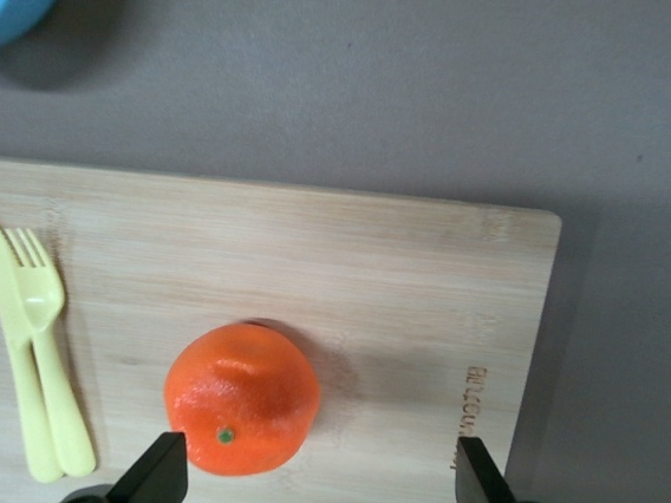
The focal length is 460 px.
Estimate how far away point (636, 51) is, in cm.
20.9
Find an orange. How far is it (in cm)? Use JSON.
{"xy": [241, 399], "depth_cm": 20.2}
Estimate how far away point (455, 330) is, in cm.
24.1
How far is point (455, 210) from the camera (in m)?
0.223
